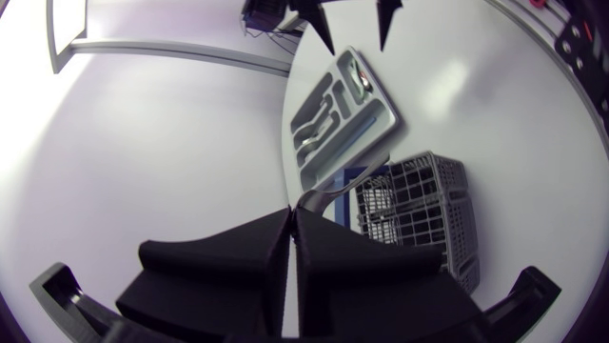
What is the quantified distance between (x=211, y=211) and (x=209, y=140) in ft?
1.036

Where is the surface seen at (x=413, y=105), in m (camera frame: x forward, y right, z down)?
(0.368, 0.229, -0.097)

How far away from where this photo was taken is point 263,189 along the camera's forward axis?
84.4 centimetres

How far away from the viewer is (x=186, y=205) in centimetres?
67.5

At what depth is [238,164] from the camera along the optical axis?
0.859 m

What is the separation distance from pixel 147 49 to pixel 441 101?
41.12 inches

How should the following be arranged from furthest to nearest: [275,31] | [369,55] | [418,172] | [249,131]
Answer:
[275,31] → [249,131] → [369,55] → [418,172]

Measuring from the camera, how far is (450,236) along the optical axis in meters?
0.181

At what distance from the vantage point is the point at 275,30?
4.175 ft

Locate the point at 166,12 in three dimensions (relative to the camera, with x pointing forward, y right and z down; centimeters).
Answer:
(122.7, -103.7, -114.8)

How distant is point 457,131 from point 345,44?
436 mm

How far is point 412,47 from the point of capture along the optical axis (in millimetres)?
363

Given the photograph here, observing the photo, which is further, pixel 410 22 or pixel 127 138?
pixel 127 138

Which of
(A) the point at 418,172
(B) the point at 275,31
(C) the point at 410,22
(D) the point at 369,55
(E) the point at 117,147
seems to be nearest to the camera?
(A) the point at 418,172

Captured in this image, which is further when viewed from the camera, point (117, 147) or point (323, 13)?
point (117, 147)

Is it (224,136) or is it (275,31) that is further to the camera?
(275,31)

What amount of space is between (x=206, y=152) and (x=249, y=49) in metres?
0.871

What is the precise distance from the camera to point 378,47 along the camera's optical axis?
18.01 inches

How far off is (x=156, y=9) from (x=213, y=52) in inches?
46.66

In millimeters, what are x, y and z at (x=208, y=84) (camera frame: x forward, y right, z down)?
(1044, -463, -379)

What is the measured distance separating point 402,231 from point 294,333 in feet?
2.011

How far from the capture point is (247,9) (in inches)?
43.29

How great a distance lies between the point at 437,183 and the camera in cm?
20.6
